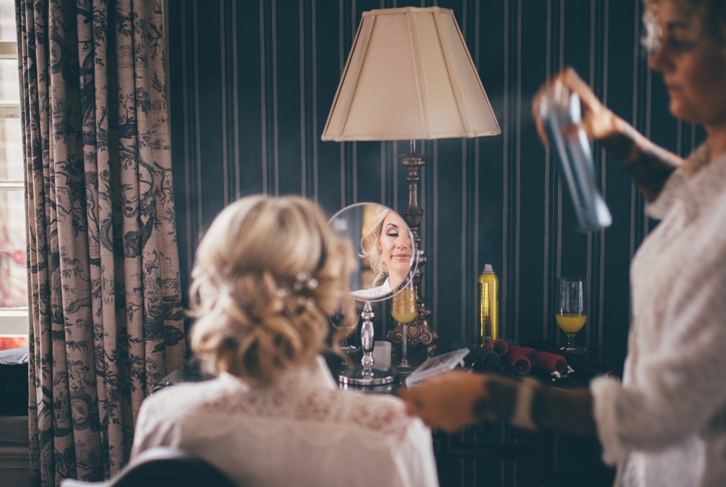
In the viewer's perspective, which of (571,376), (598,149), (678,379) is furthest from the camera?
(598,149)

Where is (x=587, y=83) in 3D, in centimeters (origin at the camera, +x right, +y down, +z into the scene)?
(65, -47, 184)

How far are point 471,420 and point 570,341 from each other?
3.20 ft

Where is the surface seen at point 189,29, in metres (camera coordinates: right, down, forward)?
(-0.54, -0.67, 2.05)

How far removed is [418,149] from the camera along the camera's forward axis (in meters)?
1.95

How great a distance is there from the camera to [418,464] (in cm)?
85

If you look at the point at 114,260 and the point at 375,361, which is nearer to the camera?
the point at 375,361

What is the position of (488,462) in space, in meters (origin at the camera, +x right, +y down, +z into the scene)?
(0.39, 0.68, 1.97)

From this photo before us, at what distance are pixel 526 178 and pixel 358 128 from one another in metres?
0.61

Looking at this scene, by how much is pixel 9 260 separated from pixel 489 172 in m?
1.67

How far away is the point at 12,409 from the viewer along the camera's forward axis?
206 cm

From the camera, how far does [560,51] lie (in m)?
1.85

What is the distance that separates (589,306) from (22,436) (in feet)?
5.87

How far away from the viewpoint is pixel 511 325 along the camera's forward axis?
1.95 meters

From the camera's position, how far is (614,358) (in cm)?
181

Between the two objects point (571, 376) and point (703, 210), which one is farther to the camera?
point (571, 376)

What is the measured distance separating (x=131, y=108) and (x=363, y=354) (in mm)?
973

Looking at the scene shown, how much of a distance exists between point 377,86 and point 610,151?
592mm

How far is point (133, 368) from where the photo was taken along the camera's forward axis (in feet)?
6.38

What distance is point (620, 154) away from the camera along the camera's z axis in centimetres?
119

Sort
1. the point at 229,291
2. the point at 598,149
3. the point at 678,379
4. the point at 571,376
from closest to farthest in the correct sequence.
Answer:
the point at 678,379, the point at 229,291, the point at 571,376, the point at 598,149

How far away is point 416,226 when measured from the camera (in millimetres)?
1780

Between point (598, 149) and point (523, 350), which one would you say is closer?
point (523, 350)
